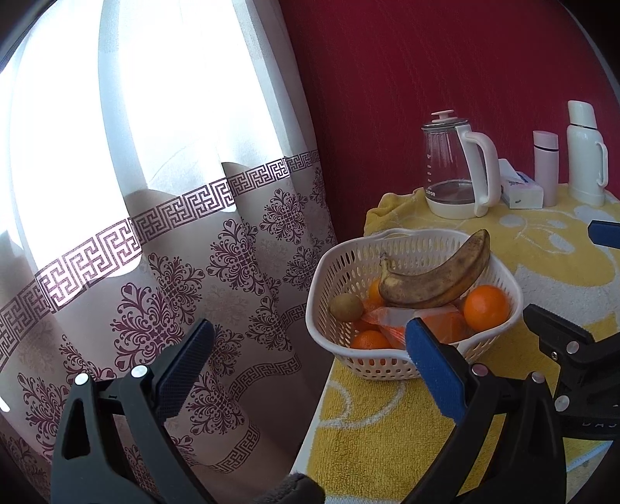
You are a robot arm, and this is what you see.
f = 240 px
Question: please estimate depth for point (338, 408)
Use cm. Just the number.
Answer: 15.4

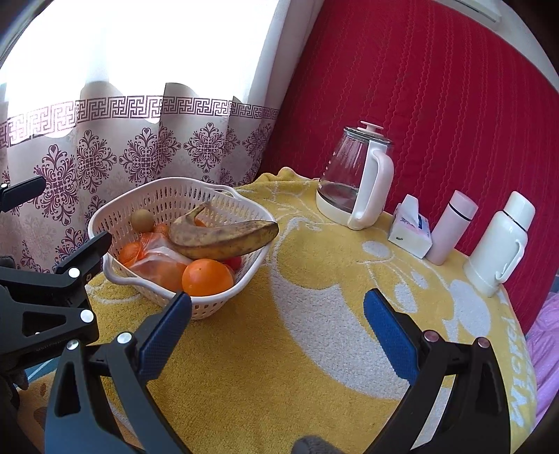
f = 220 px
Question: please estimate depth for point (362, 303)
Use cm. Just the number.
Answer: 24.4

